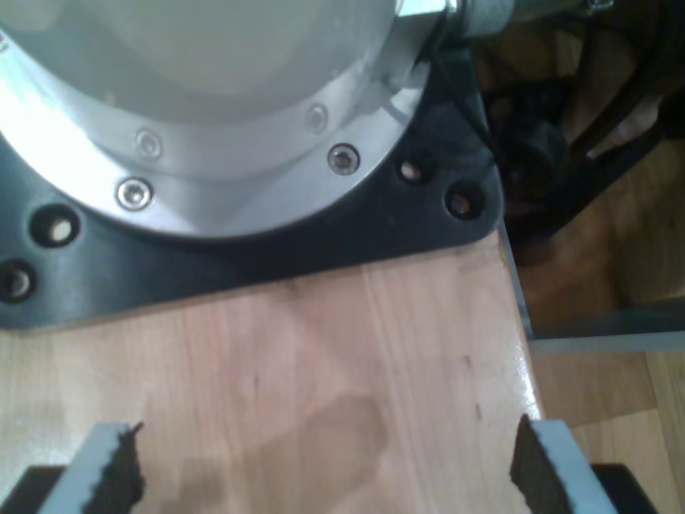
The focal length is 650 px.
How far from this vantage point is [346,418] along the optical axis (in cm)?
18.4

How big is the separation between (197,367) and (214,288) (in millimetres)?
30

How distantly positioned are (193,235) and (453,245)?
7.5cm

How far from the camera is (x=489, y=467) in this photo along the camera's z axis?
18.8 centimetres

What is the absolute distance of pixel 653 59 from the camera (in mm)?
252

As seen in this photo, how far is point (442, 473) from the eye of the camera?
0.186 m

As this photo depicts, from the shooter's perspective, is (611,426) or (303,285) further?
(611,426)

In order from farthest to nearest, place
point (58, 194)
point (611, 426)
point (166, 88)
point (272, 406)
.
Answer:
point (611, 426) → point (272, 406) → point (58, 194) → point (166, 88)

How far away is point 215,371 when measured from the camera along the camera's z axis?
180 mm

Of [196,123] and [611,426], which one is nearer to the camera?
[196,123]

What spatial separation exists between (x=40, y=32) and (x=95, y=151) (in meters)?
0.050

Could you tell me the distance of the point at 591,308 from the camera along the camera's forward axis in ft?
3.249

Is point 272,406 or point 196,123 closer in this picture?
point 196,123

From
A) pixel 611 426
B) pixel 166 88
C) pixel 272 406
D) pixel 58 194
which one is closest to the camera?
pixel 166 88

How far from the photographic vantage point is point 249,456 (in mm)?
179

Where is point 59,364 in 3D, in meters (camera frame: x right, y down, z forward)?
(-0.075, 0.027, 0.174)

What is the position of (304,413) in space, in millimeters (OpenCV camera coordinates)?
(-11, 42, 182)

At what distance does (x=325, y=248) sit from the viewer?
0.167 metres

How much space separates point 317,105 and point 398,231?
3.40 inches

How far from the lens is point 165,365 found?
0.178 metres

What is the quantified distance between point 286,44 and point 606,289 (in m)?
1.001

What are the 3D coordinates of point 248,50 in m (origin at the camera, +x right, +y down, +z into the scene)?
(-0.012, -0.026, 0.082)

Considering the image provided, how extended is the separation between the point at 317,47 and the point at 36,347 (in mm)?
127
